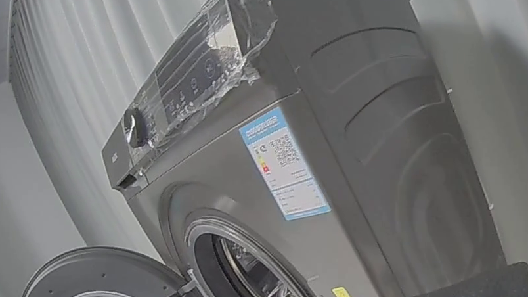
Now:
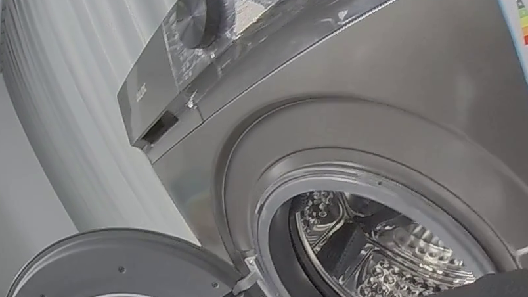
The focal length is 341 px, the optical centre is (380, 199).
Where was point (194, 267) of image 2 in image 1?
[151, 275]
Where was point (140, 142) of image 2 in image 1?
[117, 187]
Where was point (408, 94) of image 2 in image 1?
[229, 189]
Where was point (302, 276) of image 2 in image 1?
[229, 285]
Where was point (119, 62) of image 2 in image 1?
[114, 91]
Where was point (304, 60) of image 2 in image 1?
[186, 164]
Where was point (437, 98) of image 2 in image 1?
[240, 193]
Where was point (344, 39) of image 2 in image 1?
[198, 157]
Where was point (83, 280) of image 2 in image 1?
[78, 281]
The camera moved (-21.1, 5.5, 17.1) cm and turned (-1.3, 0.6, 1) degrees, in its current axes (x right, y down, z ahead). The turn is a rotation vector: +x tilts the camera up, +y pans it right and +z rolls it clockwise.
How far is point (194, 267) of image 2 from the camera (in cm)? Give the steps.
In image 1: (151, 275)
Lens distortion: too large to triangulate
Depth by eye ≈ 42.9 cm
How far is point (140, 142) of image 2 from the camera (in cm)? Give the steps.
In image 1: (117, 187)
Lens distortion: too large to triangulate
Depth by eye ≈ 43.6 cm
